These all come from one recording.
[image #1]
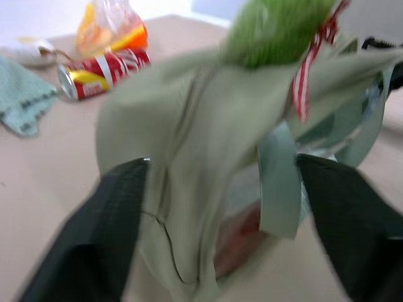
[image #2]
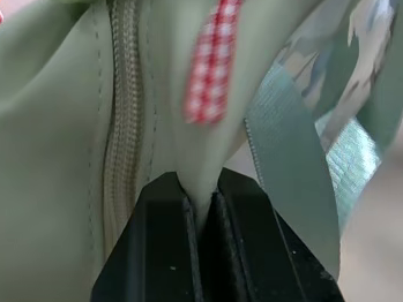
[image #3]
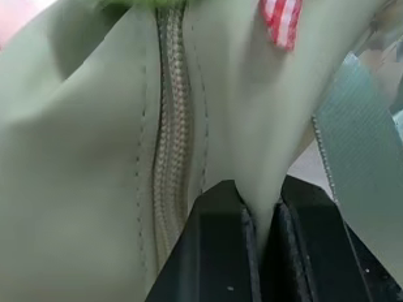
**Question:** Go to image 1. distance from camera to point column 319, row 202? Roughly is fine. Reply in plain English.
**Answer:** About 84 mm from the camera.

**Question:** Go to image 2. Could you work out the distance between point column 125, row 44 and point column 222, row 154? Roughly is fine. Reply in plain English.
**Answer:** Straight line: 34 mm.

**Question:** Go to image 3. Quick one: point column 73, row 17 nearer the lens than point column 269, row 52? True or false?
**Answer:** False.

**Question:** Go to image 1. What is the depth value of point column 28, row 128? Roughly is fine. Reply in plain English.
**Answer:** 322 mm, roughly.

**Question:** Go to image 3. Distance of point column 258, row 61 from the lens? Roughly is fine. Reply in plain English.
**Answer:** Around 96 mm.

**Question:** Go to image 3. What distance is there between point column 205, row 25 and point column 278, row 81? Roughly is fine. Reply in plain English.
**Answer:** Approximately 21 mm.

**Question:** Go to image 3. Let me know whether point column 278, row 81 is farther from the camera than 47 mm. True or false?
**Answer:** True.

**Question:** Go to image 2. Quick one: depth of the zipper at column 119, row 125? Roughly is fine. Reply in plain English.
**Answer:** Estimated at 104 mm.

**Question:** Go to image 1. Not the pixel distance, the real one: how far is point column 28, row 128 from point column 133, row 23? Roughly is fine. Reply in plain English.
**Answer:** Straight line: 222 mm.

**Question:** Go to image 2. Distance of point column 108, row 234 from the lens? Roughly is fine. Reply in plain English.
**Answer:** Point column 108, row 234 sits about 112 mm away.

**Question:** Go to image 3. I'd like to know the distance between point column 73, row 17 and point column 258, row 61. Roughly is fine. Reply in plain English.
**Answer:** Estimated: 50 mm.

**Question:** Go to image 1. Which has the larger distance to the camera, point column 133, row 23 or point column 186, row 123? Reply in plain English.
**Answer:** Farther: point column 133, row 23

